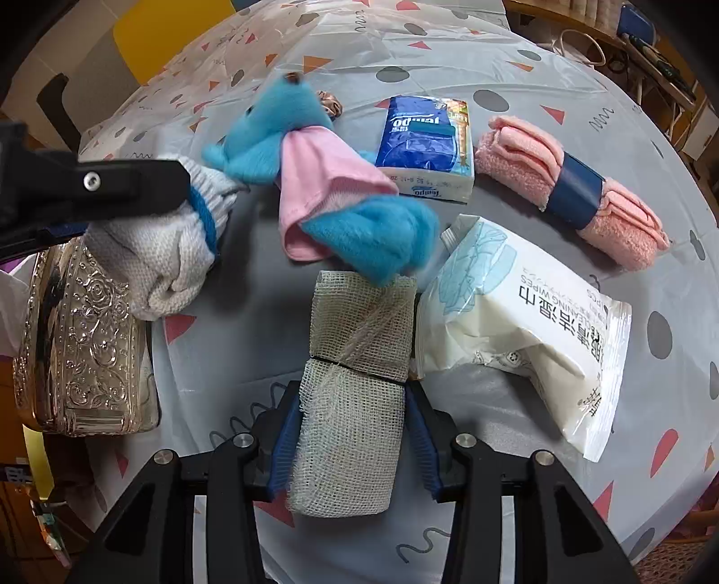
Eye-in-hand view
1. What is the direct line distance between the pink towel at (571, 189) and the blue tissue pack at (427, 146)?
0.081 m.
2. Does the pink towel at (571, 189) or the blue tissue pack at (427, 146) sit farther from the camera?
The blue tissue pack.
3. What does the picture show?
A black gripper holds a rolled piece of coarse beige cloth over a table with a patterned gray cover, with a plush toy, tissues, wipes and other items around it.
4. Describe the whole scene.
A table is covered with a gray plastic cloth printed with colored triangles, dots and squiggles. On it are a blue plush toy with pink cloth on its body, a blue tissue pack, a rolled pink towel with a dark blue band, a white pack of wipes, a bundled whitish knit item and an ornate metallic box. In the foreground, a black gripper has its jaws around a roll of coarse beige cloth, and another black gripper part reaches in from the left.
5. Would the gauze roll at (355, 391) be more than 0.06 m from the camera in this shot? (Y/N)
Y.
